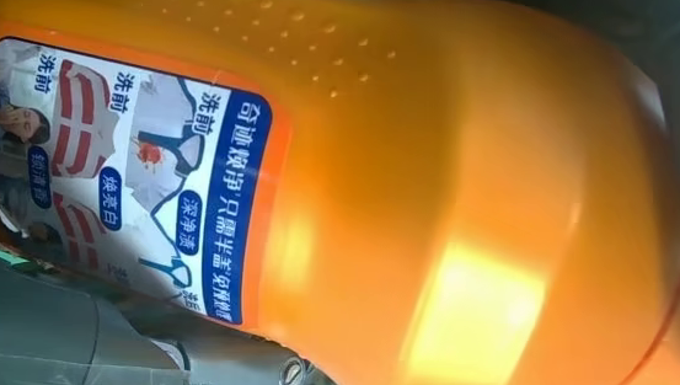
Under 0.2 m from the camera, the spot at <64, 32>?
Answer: Yep
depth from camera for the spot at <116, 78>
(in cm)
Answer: That's 9.0 cm.
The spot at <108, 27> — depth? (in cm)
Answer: I'd estimate 8.9 cm.
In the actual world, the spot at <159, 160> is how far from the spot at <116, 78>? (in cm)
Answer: Close to 1.6 cm.
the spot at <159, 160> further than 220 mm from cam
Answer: Nope
